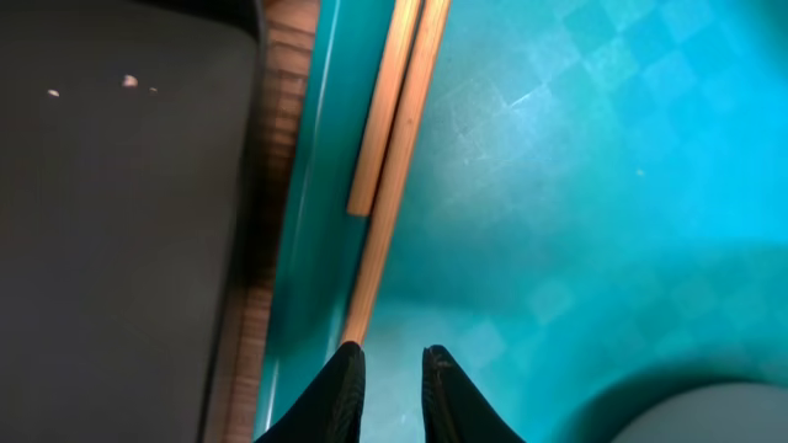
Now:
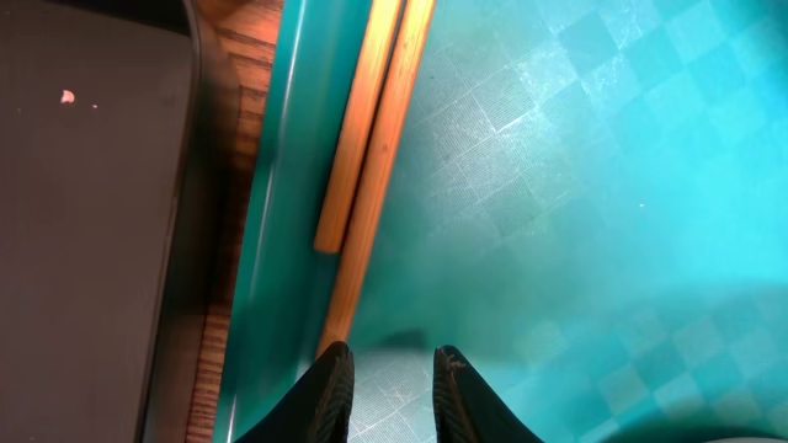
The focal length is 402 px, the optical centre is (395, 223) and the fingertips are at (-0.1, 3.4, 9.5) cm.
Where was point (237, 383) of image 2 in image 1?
[279, 349]
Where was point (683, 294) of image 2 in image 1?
[679, 255]
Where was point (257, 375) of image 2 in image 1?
[297, 336]
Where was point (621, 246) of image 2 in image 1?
[621, 211]
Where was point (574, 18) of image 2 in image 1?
[576, 5]
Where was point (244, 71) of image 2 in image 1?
[283, 57]
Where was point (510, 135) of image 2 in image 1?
[520, 110]
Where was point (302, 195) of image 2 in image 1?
[337, 164]
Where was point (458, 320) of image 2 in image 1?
[474, 280]
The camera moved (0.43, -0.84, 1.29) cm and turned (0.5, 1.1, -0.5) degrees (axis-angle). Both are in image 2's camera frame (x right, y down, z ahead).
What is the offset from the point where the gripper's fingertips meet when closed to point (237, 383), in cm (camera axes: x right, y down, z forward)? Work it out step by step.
Same point in image 1: (279, 349)
Lens distortion: small
Corrected for the turn = (279, 349) rotated by (-0.5, -1.1, 0.5) degrees = (269, 353)
Disparity in x = 269 - 237 = 32 px
Pixels from centre = 269 - 395 = -126 px
Depth = (focal length * move right - pixels from centre * move ahead) / disparity = (402 * 0.43 - (-126) * 1.29) / 32 = (172.86 - (-162.54)) / 32 = 335.4 / 32 = 10.5 cm
Right of the camera = (x - centre x) * depth / focal length = (237 - 395) * 10.5 / 402 = -4.1 cm
Down from the camera = (y - centre y) * depth / focal length = (383 - 223) * 10.5 / 402 = 4.2 cm
From the fingertips = (right, down, depth) - fingertips = (-4.1, 4.2, 10.5) - (-0.1, 3.4, 9.5) = (-4.0, 0.8, 1.0) cm
Between the fingers? maybe
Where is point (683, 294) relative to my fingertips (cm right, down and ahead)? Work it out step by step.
Same point in image 1: (679, 255)
Lens distortion: small
Corrected for the turn = (679, 255) rotated by (-0.5, -1.1, 0.5) degrees = (667, 261)
Disparity in y = 261 - 294 = -33 px
Pixels from centre = 261 - 223 = 38 px
Depth = (focal length * move down - pixels from centre * move ahead) / disparity = (402 * (-0.84) - 38 * 1.29) / (-33) = (-337.68 - 49.02) / (-33) = -386.7 / (-33) = 11.7 cm
Right of the camera = (x - centre x) * depth / focal length = (683 - 395) * 11.7 / 402 = 8.4 cm
Down from the camera = (y - centre y) * depth / focal length = (294 - 223) * 11.7 / 402 = 2.1 cm
From the fingertips = (right, down, depth) - fingertips = (8.4, 2.1, 11.7) - (-0.1, 3.4, 9.5) = (8.5, -1.3, 2.2) cm
Between the fingers? no
